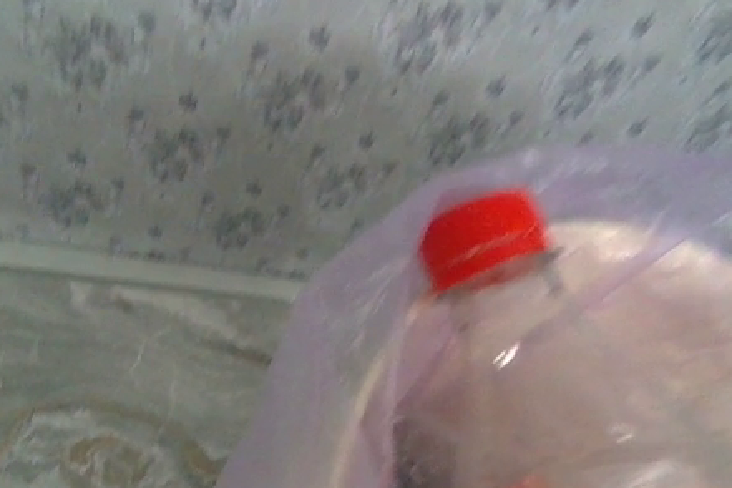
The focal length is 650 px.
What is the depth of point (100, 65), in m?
0.356
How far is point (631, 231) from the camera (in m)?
0.203
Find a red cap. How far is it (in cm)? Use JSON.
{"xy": [493, 229], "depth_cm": 14.9}
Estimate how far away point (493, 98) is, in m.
0.406
